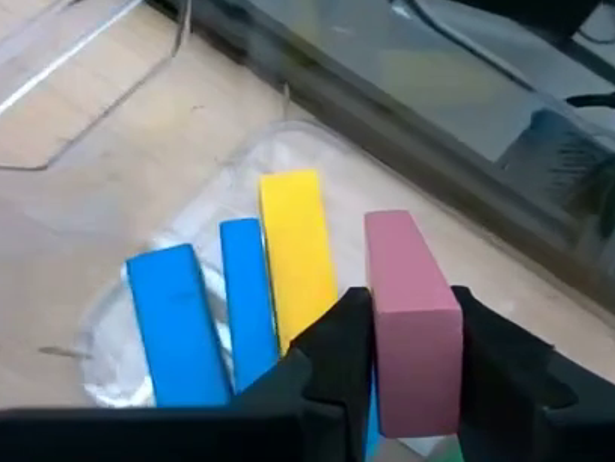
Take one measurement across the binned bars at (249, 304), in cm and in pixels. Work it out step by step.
Real span ≈ 1.5 cm
Edges: (228, 307), (271, 303)
Apparent span = √((271 − 228)² + (307 − 303)²) = 43 px
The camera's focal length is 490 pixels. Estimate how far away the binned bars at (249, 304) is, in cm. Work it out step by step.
Distance from the camera = focal length × real span / apparent span = 490 × 1.5 / 43 = 17.1 cm
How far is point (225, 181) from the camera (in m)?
0.21
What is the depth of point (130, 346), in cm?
18.4
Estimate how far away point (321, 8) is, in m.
0.23
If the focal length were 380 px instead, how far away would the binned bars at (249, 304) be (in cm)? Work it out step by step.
Distance from the camera = focal length × real span / apparent span = 380 × 1.5 / 43 = 13.3 cm
